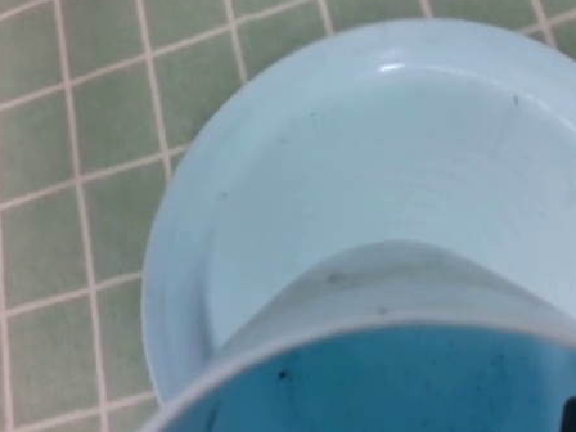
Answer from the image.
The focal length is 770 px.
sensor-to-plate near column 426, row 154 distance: 29.1 cm
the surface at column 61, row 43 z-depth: 36.3 cm
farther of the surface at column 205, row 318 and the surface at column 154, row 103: the surface at column 154, row 103
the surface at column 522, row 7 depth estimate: 30.4 cm
